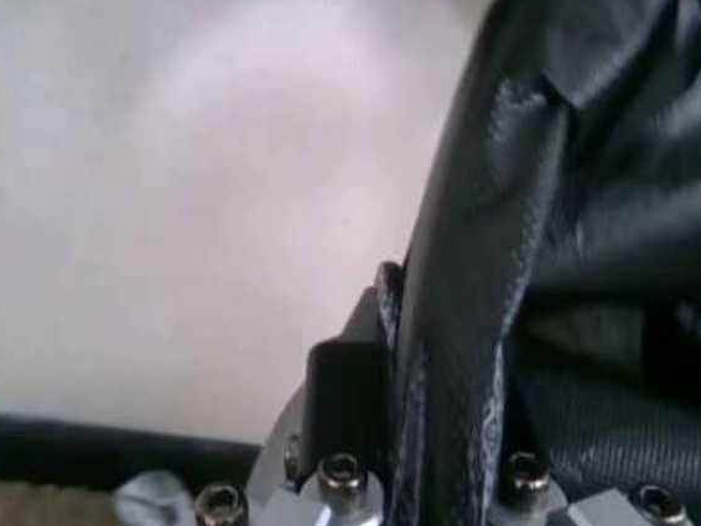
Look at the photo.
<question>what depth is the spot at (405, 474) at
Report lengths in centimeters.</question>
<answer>9.9 cm.</answer>
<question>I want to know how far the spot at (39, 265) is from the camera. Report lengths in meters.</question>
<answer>0.353 m.</answer>
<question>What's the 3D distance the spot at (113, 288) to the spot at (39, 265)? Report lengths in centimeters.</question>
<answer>4.3 cm.</answer>
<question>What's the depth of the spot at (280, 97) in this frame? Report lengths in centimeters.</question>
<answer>33.1 cm.</answer>
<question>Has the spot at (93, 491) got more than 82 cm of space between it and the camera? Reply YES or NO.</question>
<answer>NO.</answer>
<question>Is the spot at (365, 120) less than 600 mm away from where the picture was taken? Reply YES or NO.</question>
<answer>YES.</answer>
